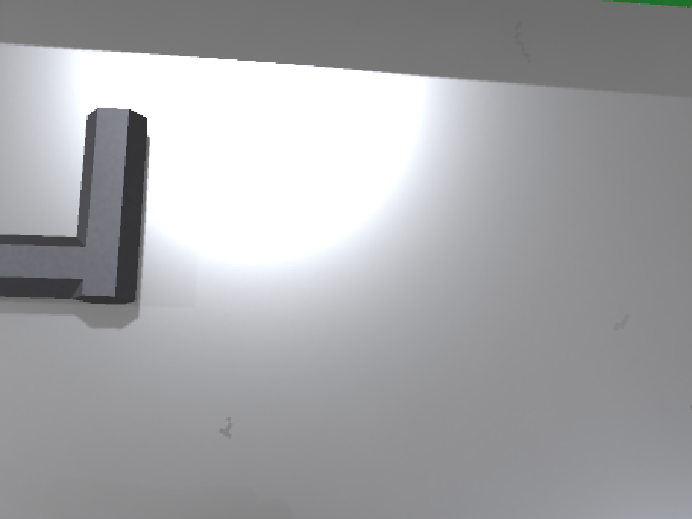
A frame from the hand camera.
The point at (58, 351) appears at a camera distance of 113 mm.
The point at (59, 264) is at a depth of 109 mm.
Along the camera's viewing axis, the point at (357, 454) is 114 mm out.
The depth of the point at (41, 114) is 119 mm.
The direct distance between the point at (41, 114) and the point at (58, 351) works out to 30 mm.
